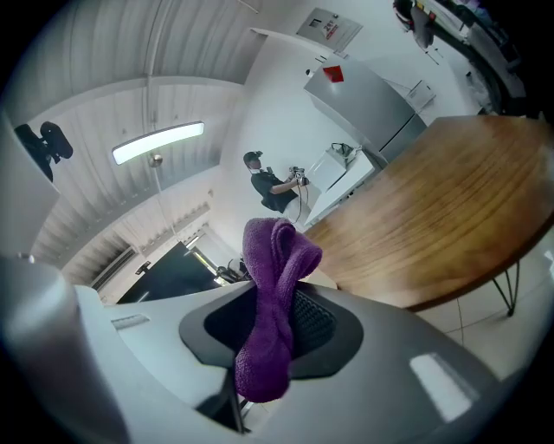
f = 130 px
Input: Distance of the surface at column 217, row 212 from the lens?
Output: about 3.78 m
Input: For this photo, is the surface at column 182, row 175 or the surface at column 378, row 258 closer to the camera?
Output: the surface at column 378, row 258
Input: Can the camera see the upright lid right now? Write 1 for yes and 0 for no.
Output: 0
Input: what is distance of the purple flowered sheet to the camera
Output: I don't see the purple flowered sheet anywhere in the frame.
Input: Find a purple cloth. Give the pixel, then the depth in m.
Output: column 268, row 311, 0.10 m
